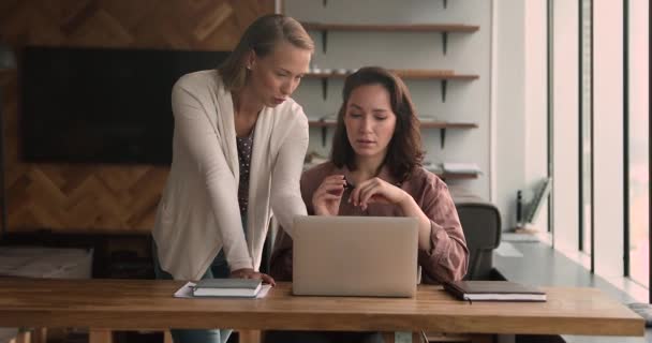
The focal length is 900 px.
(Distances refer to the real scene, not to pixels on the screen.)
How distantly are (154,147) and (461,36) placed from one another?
230 cm

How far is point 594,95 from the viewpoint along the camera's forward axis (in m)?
4.48

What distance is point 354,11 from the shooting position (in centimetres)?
634

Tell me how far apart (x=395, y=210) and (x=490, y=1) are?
426 cm

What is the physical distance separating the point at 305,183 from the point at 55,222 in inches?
166

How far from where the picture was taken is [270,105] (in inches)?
92.3

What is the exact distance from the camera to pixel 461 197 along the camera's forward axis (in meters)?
4.10

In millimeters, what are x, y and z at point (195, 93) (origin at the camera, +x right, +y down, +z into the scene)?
(-332, -198, 2299)

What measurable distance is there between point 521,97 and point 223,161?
4518 mm

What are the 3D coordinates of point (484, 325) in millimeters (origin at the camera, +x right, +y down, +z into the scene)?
(318, 309, 1810)

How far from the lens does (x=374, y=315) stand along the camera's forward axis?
179 centimetres

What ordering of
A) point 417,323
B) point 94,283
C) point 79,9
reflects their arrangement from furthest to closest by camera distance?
1. point 79,9
2. point 94,283
3. point 417,323

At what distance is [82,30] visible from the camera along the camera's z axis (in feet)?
20.5

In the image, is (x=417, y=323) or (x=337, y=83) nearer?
(x=417, y=323)

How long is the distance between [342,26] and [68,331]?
270 cm

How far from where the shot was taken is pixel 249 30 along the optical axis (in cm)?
239

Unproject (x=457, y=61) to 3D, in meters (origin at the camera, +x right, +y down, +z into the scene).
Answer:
(0.93, -0.78, 6.38)

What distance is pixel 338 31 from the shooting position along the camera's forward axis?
20.8 feet

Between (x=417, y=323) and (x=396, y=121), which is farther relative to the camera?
(x=396, y=121)

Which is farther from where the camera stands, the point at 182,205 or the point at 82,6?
the point at 82,6

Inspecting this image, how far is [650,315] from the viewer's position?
9.67 feet

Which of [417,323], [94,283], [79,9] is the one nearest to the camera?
[417,323]

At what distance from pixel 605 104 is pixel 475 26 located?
6.02ft
